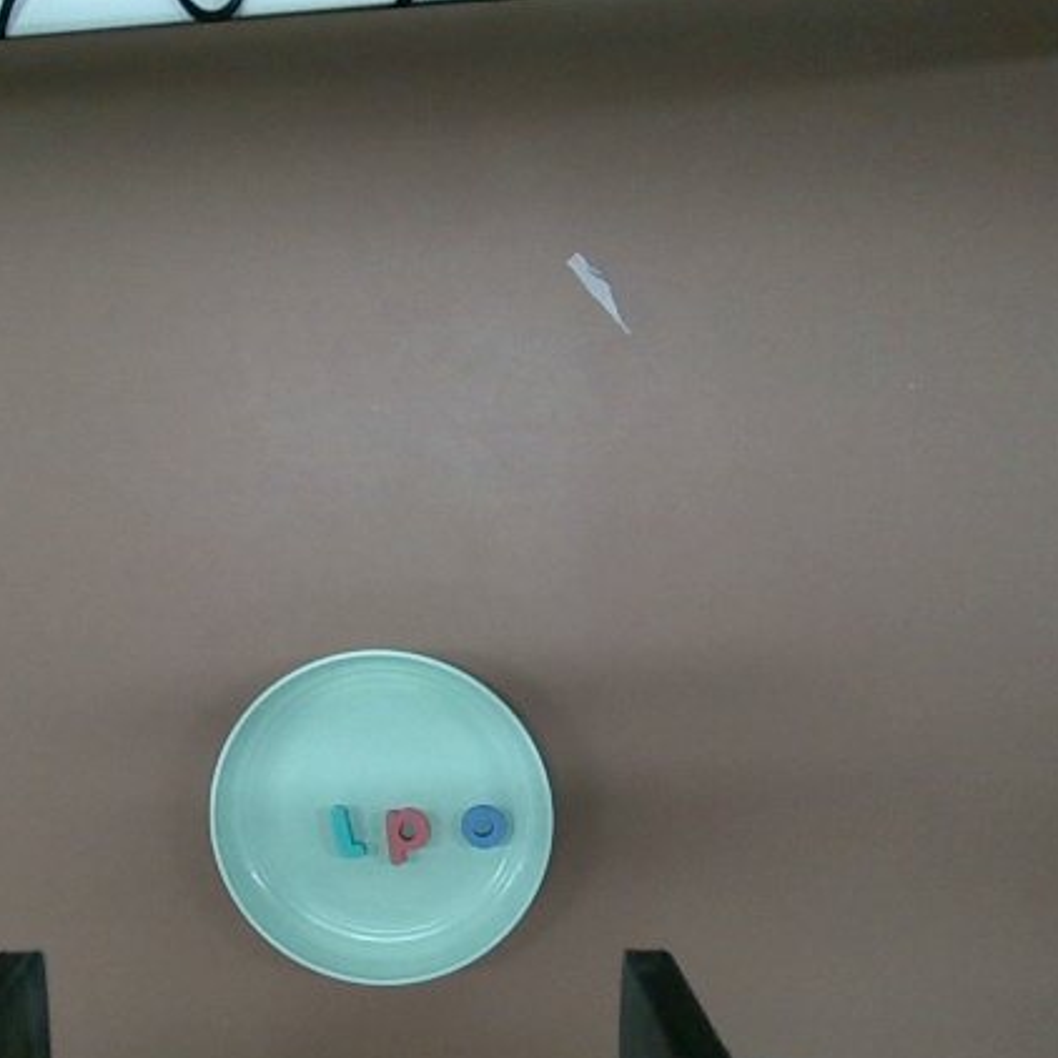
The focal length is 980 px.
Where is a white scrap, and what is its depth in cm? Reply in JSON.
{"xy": [577, 261], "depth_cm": 54.7}
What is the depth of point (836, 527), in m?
0.550
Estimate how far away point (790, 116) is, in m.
0.532
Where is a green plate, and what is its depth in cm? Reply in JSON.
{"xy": [367, 738], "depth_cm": 57.3}
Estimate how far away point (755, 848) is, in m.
0.568
